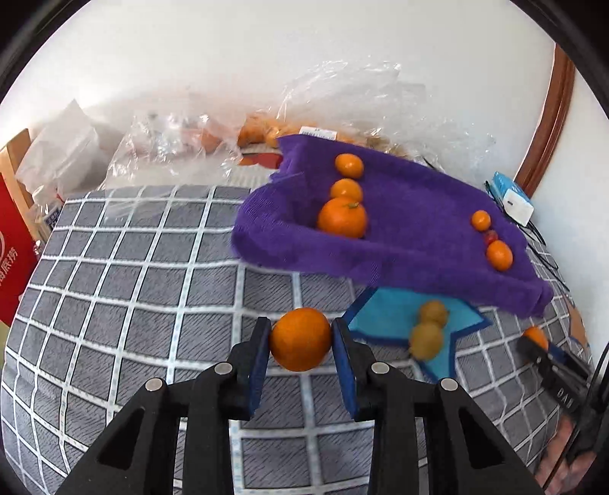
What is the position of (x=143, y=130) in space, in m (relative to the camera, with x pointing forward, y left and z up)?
(0.215, 0.204, 0.174)

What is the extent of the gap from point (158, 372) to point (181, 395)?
7.5 centimetres

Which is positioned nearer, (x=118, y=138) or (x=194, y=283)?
(x=194, y=283)

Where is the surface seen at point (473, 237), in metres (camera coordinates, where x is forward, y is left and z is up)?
(0.252, -0.234, 0.037)

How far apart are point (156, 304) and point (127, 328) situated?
0.030 m

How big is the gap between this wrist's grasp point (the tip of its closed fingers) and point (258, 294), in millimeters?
47

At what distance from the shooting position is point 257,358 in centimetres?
8.2

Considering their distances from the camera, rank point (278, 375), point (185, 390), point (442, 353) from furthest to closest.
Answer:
point (442, 353), point (278, 375), point (185, 390)

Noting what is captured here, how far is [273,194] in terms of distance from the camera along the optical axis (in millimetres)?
170

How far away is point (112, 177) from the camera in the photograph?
19.4 cm

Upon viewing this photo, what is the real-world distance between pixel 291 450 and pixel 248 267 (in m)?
0.130

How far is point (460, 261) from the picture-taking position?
8.53 inches

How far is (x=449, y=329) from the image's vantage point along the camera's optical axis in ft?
0.548

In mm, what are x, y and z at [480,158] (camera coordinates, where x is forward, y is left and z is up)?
(339, -373, 220)

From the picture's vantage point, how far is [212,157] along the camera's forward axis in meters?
0.235

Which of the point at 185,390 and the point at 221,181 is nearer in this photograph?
the point at 185,390

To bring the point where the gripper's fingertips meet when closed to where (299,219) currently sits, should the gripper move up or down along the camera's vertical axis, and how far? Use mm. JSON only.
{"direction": "up", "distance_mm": 69}

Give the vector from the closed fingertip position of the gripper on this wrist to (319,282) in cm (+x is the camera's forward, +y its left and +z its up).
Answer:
(4.8, -1.5, 2.1)

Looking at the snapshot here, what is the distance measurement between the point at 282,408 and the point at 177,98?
1.270 feet

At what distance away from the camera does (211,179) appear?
23.1 cm

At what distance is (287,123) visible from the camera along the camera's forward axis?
319mm

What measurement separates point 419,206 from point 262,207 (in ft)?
0.711

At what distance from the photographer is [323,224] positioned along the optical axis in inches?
7.38

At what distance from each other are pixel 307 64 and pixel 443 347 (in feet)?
1.500

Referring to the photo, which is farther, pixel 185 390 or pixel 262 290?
pixel 262 290

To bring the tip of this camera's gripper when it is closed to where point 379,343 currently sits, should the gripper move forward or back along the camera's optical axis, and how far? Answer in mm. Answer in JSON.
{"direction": "forward", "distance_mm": 22}

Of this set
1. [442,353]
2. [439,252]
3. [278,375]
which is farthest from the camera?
[439,252]
